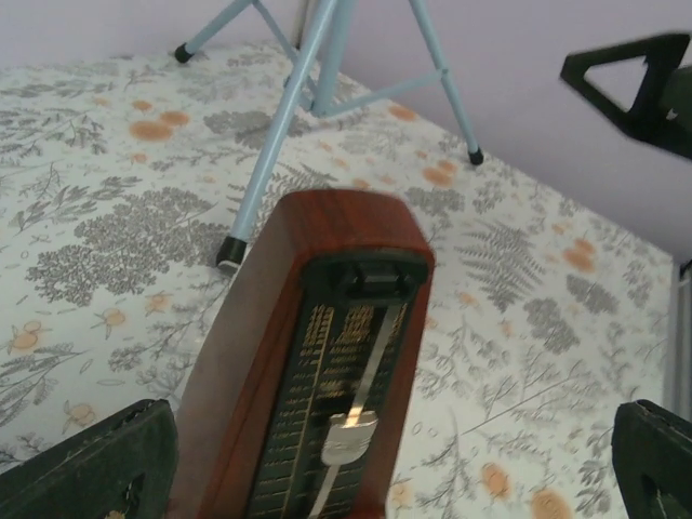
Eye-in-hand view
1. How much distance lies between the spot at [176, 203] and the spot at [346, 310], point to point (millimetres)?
336 mm
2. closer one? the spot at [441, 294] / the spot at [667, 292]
The spot at [441, 294]
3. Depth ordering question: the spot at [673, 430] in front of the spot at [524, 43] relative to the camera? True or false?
True
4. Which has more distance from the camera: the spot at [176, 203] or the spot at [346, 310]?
The spot at [176, 203]
